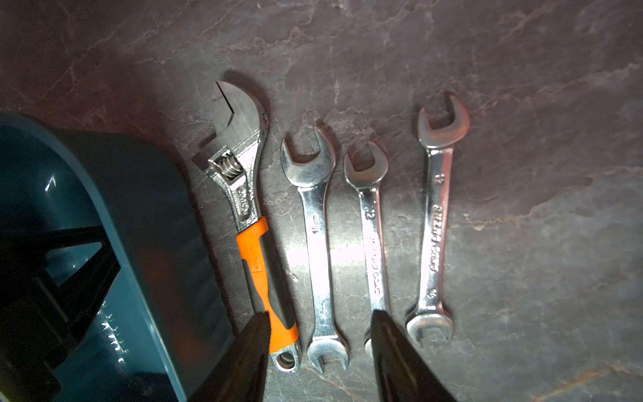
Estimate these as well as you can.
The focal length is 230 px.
Input: depth from camera for the point at (432, 26)
In millimeters, please.
Output: 117 millimeters.
Input: Of the point at (495, 84) and the point at (143, 152), which has the smaller depth?
Output: The point at (495, 84).
Input: what is distance of the point at (441, 114) to the camera
In millimeters, please.
Output: 126 millimeters.
Input: Give the depth of the point at (394, 346) relative to the camera. In millimeters, please.
Output: 71 millimeters.
Input: does the point at (484, 137) exceed 80 millimeters in distance from the camera
(Y/N)
Output: Y.
Input: At what distance from the camera does the point at (560, 327) appear? In millimeters, please.
Output: 142 millimeters.
Input: Using depth, how far is the point at (560, 327) from the point at (484, 137)? In millimeters, please.
Output: 124 millimeters.
